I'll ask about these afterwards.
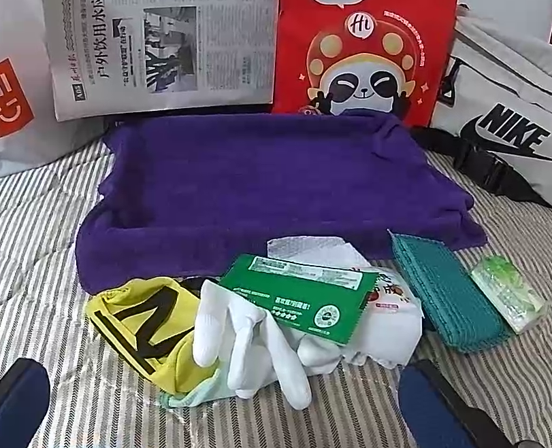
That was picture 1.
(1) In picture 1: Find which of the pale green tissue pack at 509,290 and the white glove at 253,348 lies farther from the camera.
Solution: the pale green tissue pack
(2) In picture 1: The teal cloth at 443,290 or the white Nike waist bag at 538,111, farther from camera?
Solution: the white Nike waist bag
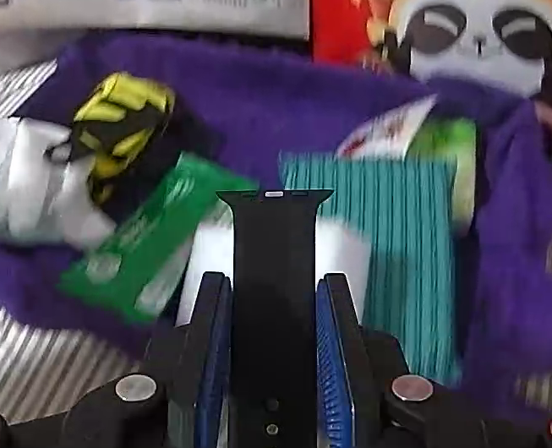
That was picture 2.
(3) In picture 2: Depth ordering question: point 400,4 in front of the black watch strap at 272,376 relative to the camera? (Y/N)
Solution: N
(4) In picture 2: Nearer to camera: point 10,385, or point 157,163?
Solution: point 10,385
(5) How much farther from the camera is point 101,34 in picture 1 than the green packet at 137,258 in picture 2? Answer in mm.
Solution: 157 mm
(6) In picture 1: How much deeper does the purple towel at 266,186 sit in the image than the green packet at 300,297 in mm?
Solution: approx. 166 mm
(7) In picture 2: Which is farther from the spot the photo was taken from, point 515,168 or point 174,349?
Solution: point 515,168
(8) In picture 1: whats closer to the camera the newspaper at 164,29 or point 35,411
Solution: point 35,411
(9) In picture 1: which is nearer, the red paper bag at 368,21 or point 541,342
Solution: point 541,342
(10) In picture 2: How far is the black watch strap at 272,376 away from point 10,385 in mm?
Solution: approx. 197 mm
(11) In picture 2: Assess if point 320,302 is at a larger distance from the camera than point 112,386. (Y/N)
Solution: Y
